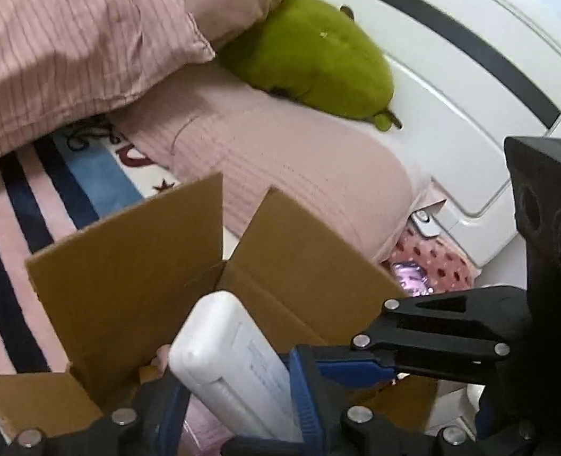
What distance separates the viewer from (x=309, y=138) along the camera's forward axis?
484 mm

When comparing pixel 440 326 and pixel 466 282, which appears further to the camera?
pixel 466 282

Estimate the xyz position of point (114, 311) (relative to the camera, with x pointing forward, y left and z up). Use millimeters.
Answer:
(161, 92, -46)

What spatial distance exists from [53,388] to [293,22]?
2.026 feet

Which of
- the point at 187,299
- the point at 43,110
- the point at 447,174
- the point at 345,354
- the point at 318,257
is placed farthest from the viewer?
the point at 447,174

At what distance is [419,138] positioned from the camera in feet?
2.08

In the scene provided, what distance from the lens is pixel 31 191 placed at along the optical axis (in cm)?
32.6

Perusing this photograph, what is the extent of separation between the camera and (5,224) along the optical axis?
27.9 cm

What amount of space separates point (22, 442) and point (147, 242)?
0.422 feet

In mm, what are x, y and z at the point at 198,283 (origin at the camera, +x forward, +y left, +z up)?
(227, 59, -40)

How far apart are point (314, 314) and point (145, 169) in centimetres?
33.3

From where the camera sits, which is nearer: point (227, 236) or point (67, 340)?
point (67, 340)

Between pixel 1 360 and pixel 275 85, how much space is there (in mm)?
591

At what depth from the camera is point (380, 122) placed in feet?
1.93

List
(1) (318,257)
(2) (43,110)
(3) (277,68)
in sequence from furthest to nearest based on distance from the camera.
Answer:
(3) (277,68), (2) (43,110), (1) (318,257)

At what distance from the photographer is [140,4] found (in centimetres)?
32.8

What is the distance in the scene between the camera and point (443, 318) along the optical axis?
13.1cm

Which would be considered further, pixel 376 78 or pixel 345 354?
pixel 376 78

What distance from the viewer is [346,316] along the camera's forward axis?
21.2cm

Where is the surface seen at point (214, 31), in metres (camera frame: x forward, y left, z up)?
(0.436, 0.092, 0.313)

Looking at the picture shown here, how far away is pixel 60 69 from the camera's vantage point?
296 millimetres

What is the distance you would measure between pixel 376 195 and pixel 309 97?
0.797ft

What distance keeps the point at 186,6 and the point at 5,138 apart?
0.30 m
